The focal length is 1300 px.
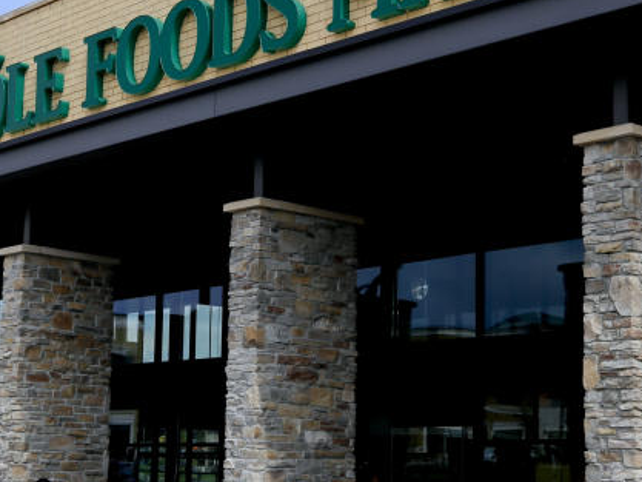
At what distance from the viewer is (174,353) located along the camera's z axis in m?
22.8

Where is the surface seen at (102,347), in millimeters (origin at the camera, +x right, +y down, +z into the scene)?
(-3196, 1552, 18806)

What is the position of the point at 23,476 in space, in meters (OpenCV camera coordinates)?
(-4.08, 3.24, 17.62)

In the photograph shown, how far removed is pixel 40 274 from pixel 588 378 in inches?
367

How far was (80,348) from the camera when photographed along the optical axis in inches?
731

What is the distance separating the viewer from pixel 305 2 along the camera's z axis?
15.2m

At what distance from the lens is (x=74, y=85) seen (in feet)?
59.8

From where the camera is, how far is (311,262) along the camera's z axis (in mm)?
15526

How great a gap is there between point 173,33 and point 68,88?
8.37 ft

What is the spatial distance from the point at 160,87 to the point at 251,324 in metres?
3.77

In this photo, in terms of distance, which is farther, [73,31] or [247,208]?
[73,31]

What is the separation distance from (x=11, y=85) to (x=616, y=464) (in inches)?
446

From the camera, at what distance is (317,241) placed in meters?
15.7

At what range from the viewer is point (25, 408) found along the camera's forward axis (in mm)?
17707

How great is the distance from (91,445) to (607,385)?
9.29 m

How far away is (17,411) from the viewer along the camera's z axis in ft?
58.1

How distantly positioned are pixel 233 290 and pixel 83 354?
170 inches

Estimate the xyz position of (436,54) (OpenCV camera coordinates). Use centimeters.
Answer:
(107, -173, 1215)

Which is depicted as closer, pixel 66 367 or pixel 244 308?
pixel 244 308

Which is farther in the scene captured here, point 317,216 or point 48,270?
point 48,270

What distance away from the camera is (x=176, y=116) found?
14827mm
